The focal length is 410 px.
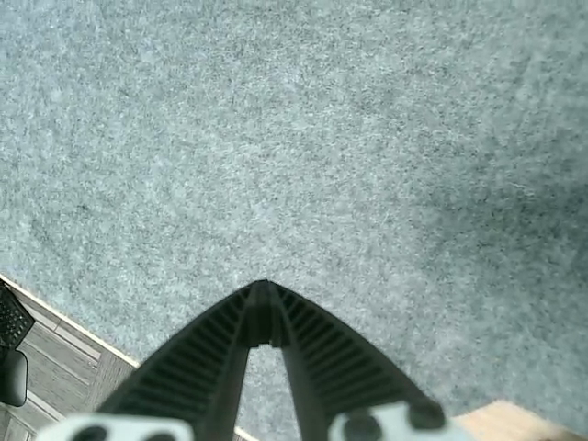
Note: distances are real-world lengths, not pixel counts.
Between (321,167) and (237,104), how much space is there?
64mm

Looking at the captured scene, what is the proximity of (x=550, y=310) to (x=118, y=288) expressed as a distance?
0.818 ft

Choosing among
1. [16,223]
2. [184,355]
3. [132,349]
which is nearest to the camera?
[184,355]

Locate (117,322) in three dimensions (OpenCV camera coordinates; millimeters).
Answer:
(-116, 67, 276)

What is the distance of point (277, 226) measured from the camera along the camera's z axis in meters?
0.24

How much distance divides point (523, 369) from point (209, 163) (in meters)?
0.20

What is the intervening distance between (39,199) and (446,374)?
284 mm

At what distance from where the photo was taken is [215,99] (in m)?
0.25

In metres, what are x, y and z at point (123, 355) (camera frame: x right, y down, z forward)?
(-0.112, 0.089, 0.276)

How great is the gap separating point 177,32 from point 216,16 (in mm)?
27

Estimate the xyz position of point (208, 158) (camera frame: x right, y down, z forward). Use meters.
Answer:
(-0.051, -0.038, 0.250)

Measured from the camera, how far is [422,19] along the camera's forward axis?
209 millimetres

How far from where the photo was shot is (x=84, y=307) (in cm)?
28.4

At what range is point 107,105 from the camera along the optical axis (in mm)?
272

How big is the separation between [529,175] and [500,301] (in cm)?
6.2

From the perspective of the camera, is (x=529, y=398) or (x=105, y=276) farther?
(x=105, y=276)

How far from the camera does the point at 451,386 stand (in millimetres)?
208

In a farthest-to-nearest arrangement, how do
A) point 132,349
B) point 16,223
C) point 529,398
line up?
1. point 16,223
2. point 132,349
3. point 529,398

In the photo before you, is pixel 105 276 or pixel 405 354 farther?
pixel 105 276

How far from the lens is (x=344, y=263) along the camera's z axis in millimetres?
225

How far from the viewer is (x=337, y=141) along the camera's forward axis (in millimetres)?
224

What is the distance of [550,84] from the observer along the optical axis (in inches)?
7.55

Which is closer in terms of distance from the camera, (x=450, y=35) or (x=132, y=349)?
(x=450, y=35)
